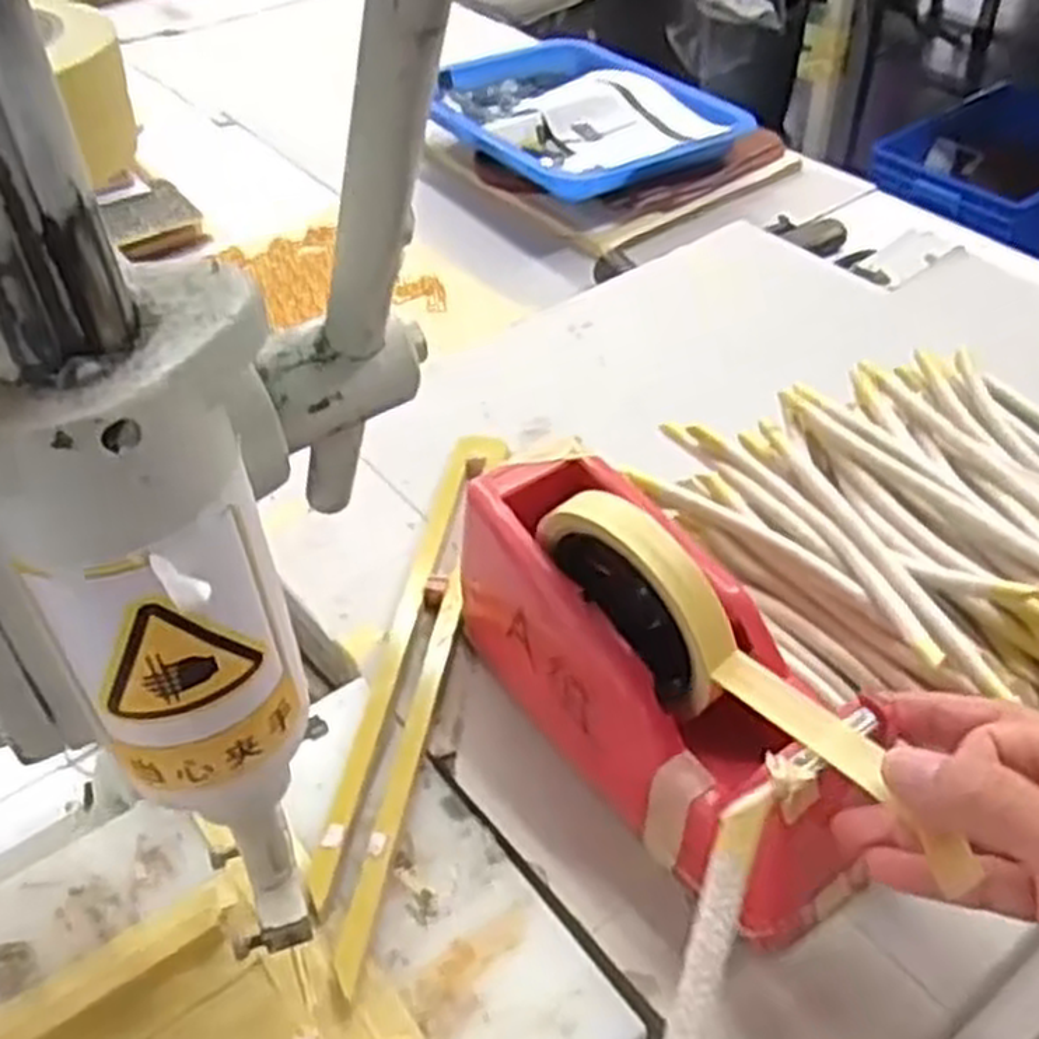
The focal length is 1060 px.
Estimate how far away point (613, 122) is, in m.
0.95
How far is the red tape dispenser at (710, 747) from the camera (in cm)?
41.6
